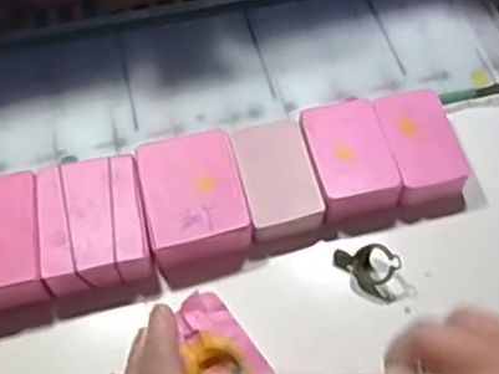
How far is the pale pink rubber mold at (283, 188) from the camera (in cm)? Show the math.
Opposite edges: (265, 122), (294, 237)
True size ≈ 7.5 cm
Size in pixels = sqrt((294 - 265)^2 + (237 - 122)^2) = 119 px
Focal length ≈ 710 px
Distance from the camera = focal length * true size / size in pixels = 710 * 7.5 / 119 = 44.7 cm
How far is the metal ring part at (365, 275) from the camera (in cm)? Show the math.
Opposite edges: (333, 265), (402, 265)
True size ≈ 4.1 cm
Size in pixels = 402 - 333 = 69 px
Distance from the camera = focal length * true size / size in pixels = 710 * 4.1 / 69 = 42.2 cm
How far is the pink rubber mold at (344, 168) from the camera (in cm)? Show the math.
Opposite edges: (336, 103), (369, 214)
True size ≈ 7.4 cm
Size in pixels = sqrt((369 - 336)^2 + (214 - 103)^2) = 116 px
Distance from the camera = focal length * true size / size in pixels = 710 * 7.4 / 116 = 45.3 cm
